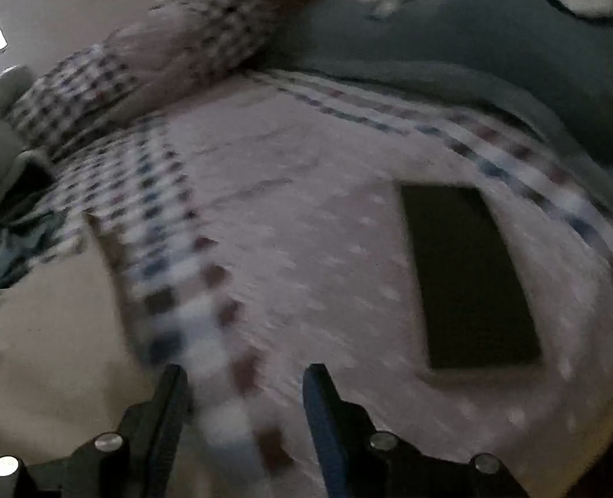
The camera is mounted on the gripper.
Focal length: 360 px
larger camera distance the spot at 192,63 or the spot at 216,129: The spot at 192,63.
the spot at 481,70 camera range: 34.6 centimeters.
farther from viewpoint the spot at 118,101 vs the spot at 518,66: The spot at 118,101.
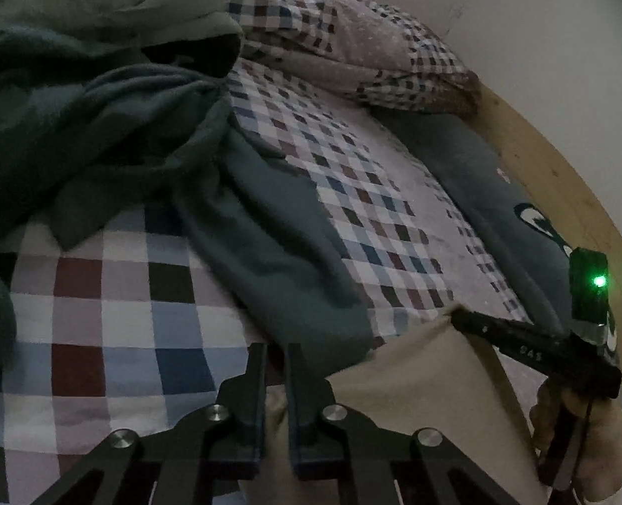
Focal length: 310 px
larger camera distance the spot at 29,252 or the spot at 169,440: The spot at 29,252.
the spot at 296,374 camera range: 10.1 centimeters.
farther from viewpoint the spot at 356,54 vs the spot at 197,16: The spot at 356,54.
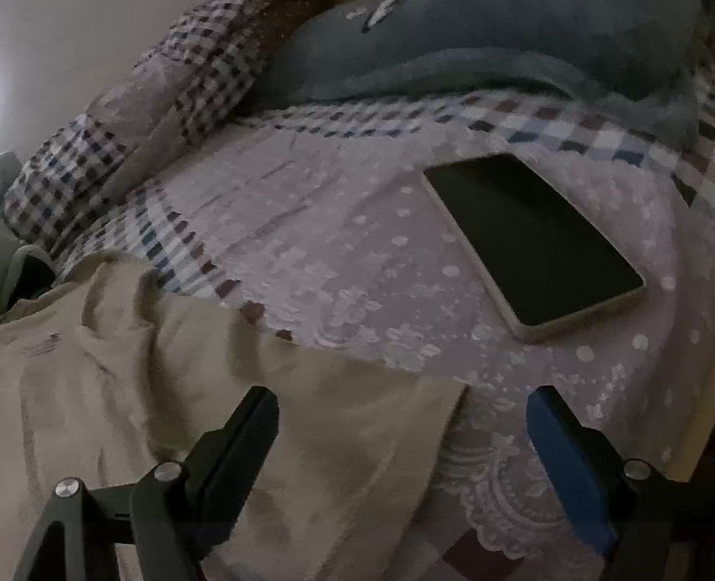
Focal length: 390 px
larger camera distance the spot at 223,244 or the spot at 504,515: The spot at 223,244.
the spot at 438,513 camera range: 12.7 centimeters.
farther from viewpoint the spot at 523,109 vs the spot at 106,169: The spot at 106,169.
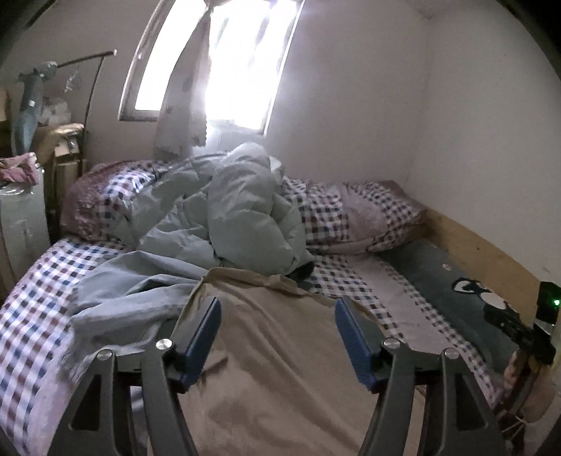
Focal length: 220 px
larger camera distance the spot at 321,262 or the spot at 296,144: The spot at 296,144.
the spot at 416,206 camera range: 115.7 centimeters.
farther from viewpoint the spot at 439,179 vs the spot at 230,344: The spot at 439,179.
